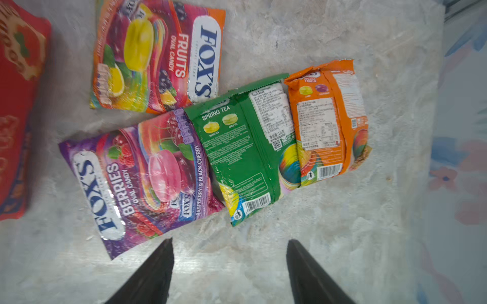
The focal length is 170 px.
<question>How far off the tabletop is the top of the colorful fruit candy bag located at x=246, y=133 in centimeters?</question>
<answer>3.6 cm</answer>
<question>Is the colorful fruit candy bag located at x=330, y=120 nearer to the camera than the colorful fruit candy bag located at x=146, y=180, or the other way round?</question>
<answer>The colorful fruit candy bag located at x=146, y=180</answer>
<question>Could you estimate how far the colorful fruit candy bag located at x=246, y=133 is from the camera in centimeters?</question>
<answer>20.8 cm</answer>
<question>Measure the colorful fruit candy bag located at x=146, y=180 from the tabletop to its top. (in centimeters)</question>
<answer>3.3 cm</answer>
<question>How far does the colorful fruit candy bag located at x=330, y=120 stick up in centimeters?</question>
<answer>4.1 cm</answer>
